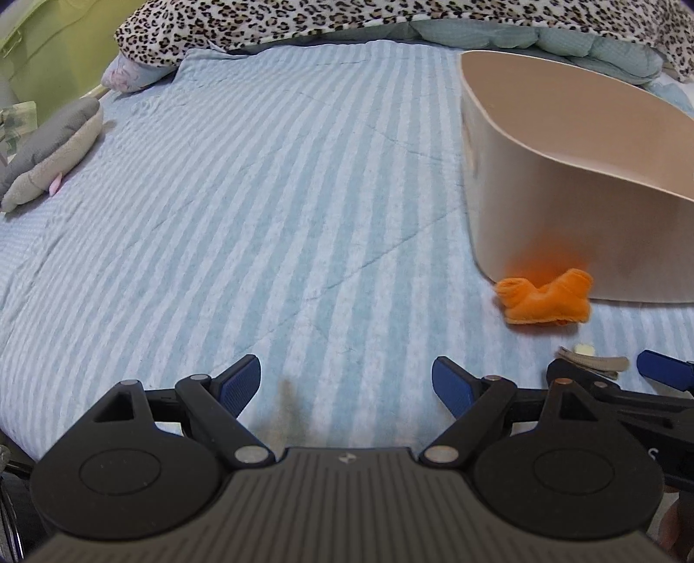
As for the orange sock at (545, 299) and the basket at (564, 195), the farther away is the orange sock.
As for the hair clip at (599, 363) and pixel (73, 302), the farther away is pixel (73, 302).
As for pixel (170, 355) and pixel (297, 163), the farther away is pixel (297, 163).
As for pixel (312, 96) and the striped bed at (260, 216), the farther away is pixel (312, 96).
